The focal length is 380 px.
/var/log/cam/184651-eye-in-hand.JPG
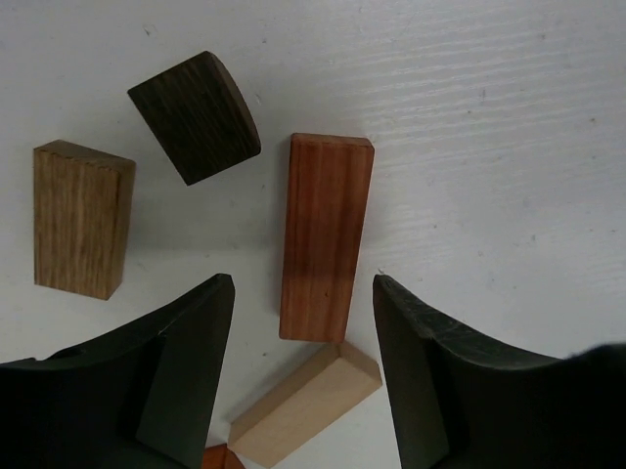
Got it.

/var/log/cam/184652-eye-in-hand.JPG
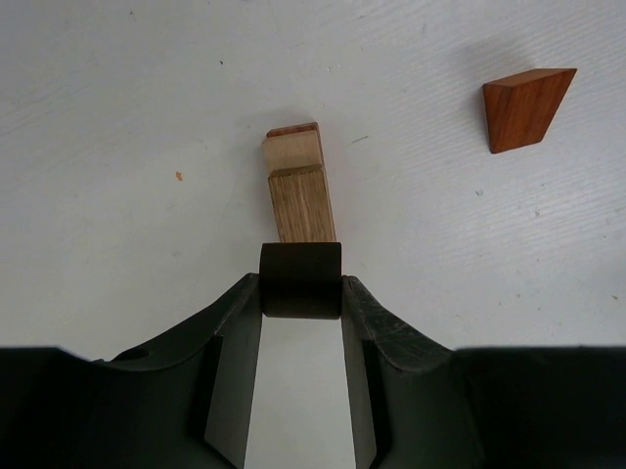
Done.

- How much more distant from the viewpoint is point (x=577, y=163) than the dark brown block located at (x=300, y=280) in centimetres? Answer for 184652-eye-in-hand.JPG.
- 9.2 cm
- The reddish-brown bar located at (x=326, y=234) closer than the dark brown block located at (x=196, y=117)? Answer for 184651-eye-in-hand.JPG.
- no
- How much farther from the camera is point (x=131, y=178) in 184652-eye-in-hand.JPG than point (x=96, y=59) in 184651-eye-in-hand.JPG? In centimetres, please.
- 12.1 cm
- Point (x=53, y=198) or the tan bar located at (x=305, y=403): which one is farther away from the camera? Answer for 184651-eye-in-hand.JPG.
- the tan bar located at (x=305, y=403)
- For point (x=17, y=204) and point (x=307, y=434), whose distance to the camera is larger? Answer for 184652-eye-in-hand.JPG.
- point (x=307, y=434)
